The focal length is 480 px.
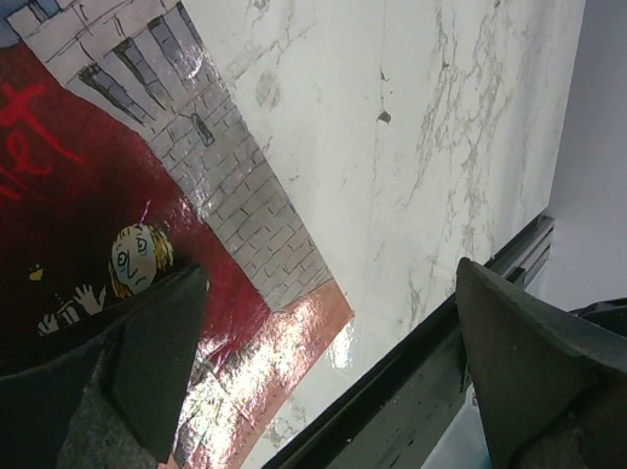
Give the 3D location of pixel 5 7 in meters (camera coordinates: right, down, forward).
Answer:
(-0.062, -0.046, 0.095)

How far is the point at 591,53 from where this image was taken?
0.635m

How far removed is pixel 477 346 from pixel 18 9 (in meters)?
0.132

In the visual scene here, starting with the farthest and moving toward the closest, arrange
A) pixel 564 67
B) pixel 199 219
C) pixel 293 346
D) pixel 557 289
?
pixel 557 289
pixel 564 67
pixel 293 346
pixel 199 219

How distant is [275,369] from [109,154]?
0.370 feet

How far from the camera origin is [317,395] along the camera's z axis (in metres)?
0.248

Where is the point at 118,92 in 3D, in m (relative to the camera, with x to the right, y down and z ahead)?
(-0.049, -0.035, 0.118)

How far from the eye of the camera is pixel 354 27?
0.652 feet

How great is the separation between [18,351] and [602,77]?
0.758m

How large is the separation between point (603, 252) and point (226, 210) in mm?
734

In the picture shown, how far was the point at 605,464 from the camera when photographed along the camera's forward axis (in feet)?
0.220

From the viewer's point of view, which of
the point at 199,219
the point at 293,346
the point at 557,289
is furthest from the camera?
the point at 557,289

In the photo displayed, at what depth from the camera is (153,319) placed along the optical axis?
0.110 metres

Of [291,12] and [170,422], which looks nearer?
[170,422]

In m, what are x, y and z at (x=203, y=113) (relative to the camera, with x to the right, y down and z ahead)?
(-0.032, -0.036, 0.140)

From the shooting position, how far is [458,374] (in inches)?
17.59

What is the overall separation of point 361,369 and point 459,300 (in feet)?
0.501

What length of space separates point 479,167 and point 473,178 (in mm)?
15

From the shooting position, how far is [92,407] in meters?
0.084

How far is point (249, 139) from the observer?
0.510 ft

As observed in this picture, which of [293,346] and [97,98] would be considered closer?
[97,98]

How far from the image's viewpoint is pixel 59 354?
0.082 metres

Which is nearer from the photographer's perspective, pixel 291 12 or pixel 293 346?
pixel 291 12
